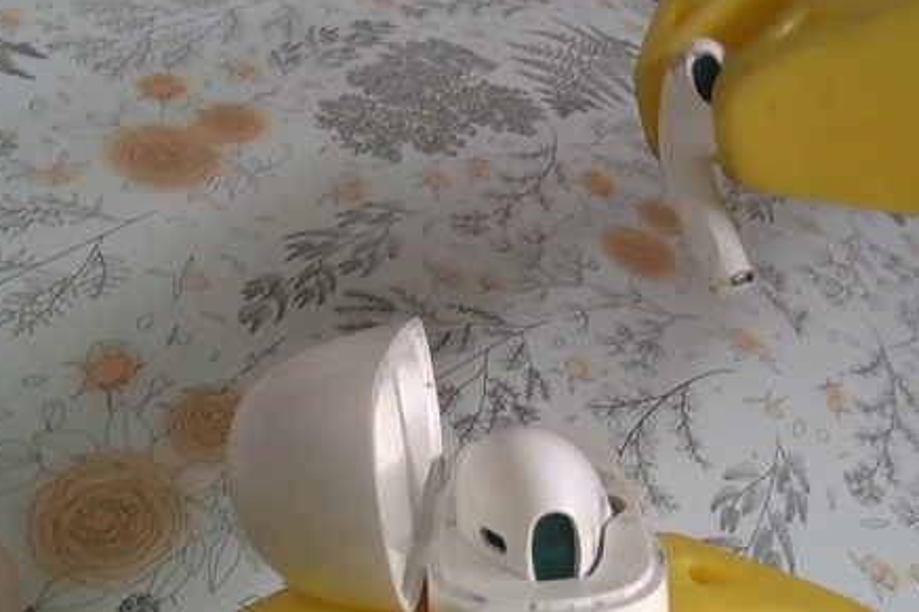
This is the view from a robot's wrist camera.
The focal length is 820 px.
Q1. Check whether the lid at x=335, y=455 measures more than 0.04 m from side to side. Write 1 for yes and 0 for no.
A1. 0

